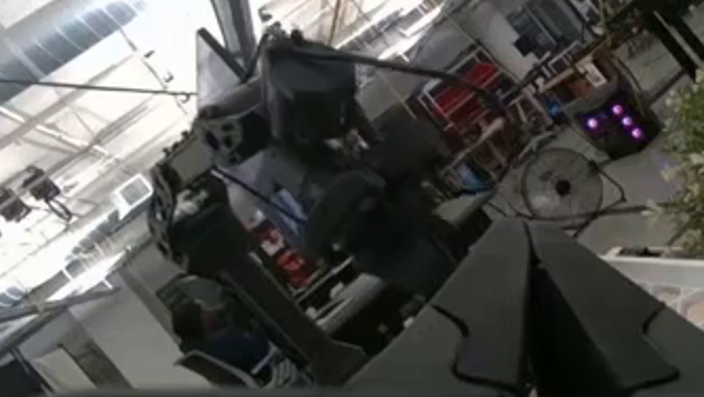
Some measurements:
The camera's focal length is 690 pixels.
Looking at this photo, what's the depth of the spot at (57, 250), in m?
About 4.12m.

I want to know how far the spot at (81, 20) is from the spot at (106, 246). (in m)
About 1.28m.

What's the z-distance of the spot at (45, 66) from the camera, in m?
About 3.56m.

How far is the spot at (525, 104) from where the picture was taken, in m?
About 3.78m.

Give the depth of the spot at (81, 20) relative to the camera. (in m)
About 3.53m.

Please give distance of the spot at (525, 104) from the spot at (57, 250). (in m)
About 2.73m.

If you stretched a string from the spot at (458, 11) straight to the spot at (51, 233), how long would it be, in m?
About 2.58m.

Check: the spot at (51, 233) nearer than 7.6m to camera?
Yes.

